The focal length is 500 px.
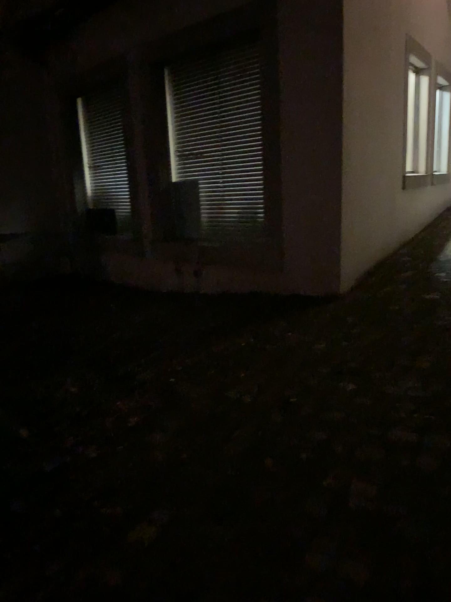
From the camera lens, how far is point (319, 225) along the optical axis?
149 inches

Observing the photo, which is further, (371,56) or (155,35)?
(155,35)

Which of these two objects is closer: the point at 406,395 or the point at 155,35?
the point at 406,395

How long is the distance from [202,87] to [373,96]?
1.57 m

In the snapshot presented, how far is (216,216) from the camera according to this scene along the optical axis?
493cm

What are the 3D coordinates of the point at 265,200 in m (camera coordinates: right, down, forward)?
(0.34, -0.79, 4.15)

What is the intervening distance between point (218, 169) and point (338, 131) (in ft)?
4.93

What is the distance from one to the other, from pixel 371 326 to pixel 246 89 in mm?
2397

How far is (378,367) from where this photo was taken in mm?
2633

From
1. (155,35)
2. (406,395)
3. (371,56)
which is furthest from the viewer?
(155,35)

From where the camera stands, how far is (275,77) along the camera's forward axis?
3.79m

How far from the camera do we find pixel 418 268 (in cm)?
427

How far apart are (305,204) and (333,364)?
5.08 ft

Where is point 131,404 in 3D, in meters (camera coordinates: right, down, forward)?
(-0.49, 0.57, 2.60)

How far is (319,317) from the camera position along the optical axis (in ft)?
11.3

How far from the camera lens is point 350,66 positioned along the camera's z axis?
3.68 m

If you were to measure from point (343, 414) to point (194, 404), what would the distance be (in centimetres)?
74

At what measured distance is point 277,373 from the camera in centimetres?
272

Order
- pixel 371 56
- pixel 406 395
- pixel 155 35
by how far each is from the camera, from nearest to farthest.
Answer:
pixel 406 395
pixel 371 56
pixel 155 35

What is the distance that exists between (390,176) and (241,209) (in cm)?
144

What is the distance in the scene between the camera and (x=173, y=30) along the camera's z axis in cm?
439

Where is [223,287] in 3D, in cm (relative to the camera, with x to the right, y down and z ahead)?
(-1, -7, 453)
